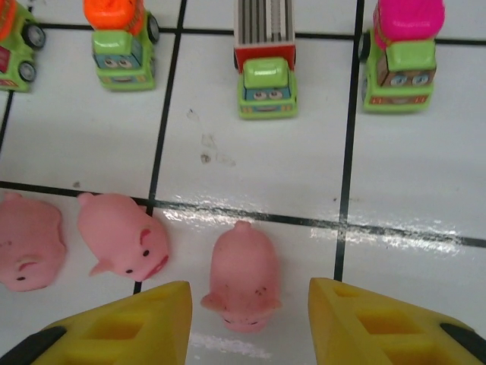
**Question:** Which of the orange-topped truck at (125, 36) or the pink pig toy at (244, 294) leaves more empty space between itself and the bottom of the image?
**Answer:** the orange-topped truck

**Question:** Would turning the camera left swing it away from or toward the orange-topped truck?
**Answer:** toward

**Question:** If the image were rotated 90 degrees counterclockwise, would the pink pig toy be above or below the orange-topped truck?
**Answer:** above

